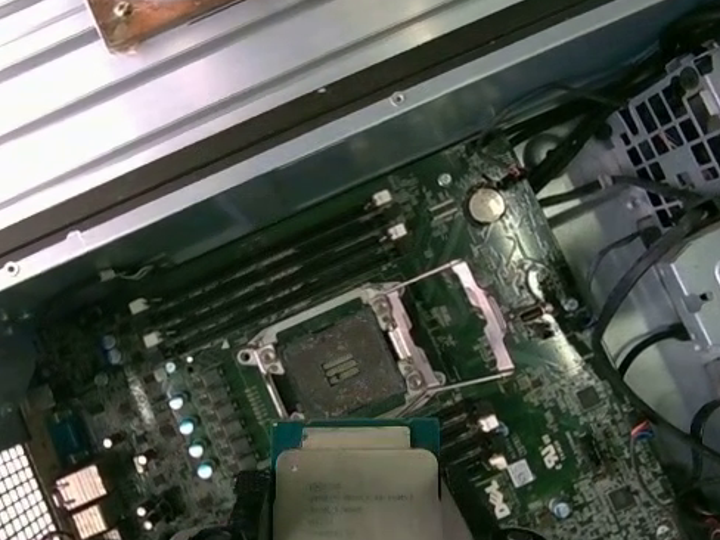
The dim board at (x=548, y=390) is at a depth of 0.339 metres.
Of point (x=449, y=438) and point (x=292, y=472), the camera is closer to point (x=292, y=472).
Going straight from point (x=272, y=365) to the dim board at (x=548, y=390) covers 0.157 metres.
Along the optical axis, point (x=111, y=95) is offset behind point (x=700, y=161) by 0.054 metres.
